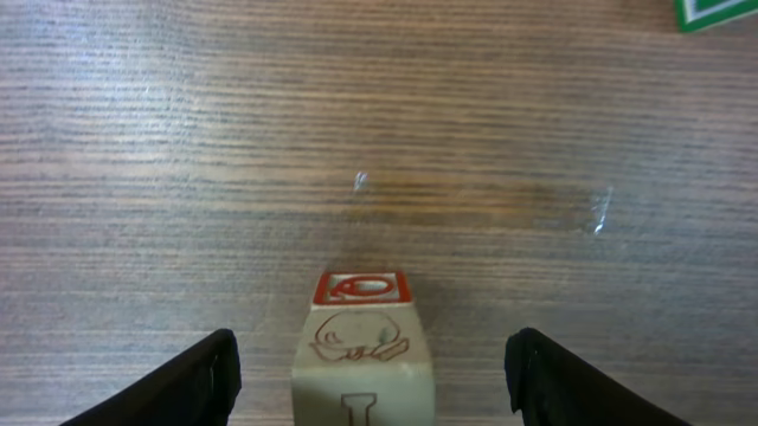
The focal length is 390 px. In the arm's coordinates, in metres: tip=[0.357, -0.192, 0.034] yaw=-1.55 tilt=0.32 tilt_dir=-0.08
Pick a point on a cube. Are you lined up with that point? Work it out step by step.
Cube: pixel (361, 368)
Where the gripper would land: (377, 349)
Error right in the image ≈ -0.004 m
Error up in the image ≈ 0.004 m
Image right, in the arm's axes = (cos(yaw), sin(yaw)) = (cos(-1.55), sin(-1.55)) = (0.021, -1.000)
Image up, in the arm's axes = (-sin(yaw), cos(yaw)) = (1.000, 0.021)
Move = error right × image right + error up × image up = -0.004 × (0.021, -1.000) + 0.004 × (1.000, 0.021) = (0.004, 0.004) m
Target = tip + move = (0.357, -0.192) + (0.004, 0.004) = (0.361, -0.188) m
Length of the move = √(0.004² + 0.004²) = 0.006 m
Lined up (within 0.02 m)? 0.006 < 0.02, so yes
